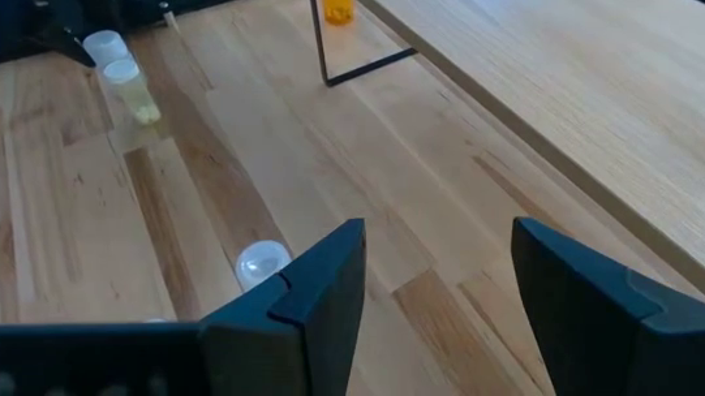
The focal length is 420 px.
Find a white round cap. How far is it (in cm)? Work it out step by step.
Position in the image: (265, 257)
Edge pixels: (237, 276), (281, 246)
Size in the image = √((281 − 237)² + (276 − 246)²) = 53 px
Physical size ≈ 3.0 cm
Depth = focal length × physical size ÷ size in the image = 420 × 3.0 ÷ 53 = 23.8 cm
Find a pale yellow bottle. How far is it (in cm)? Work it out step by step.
Position in the image: (124, 76)
Edge pixels: (114, 61), (154, 121)
Size in the image = √((154 − 114)² + (121 − 61)²) = 72 px
Physical size ≈ 6.3 cm
Depth = focal length × physical size ÷ size in the image = 420 × 6.3 ÷ 72 = 36.8 cm
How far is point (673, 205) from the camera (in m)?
0.18
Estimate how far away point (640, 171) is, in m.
0.19
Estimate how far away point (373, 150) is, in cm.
39.4
